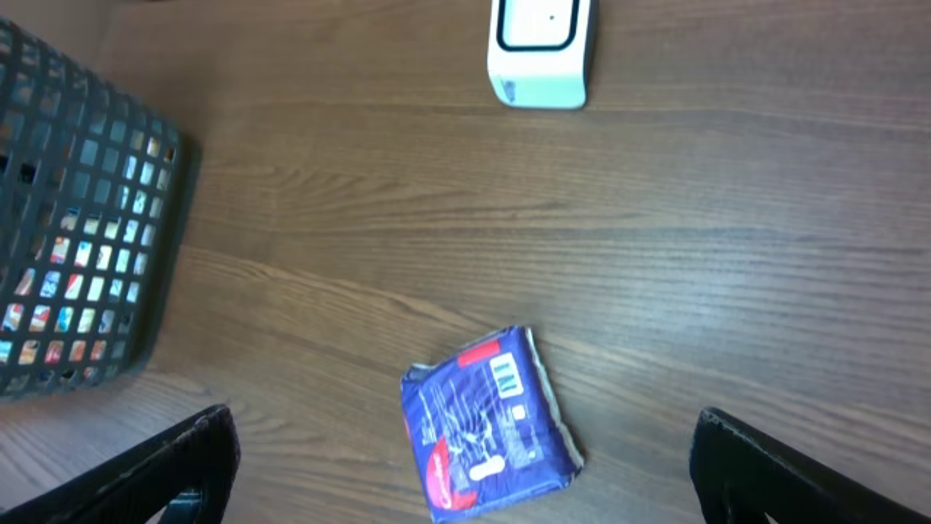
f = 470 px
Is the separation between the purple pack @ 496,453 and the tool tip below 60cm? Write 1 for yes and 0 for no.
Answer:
1
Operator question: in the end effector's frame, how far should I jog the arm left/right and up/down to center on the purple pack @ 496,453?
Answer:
2.6cm right and 21.8cm down
